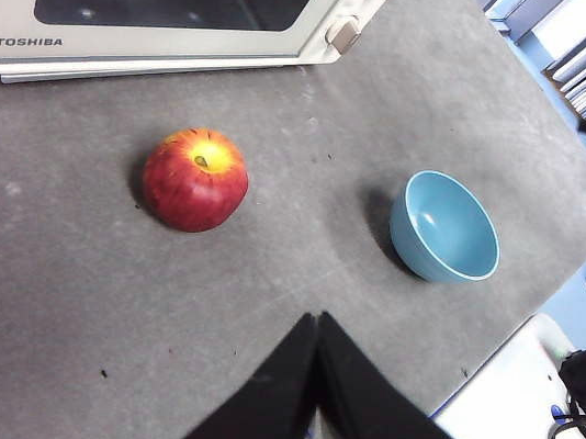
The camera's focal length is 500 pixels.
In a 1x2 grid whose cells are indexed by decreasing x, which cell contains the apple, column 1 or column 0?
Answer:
Column 1
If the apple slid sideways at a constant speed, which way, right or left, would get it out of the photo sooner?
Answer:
Left
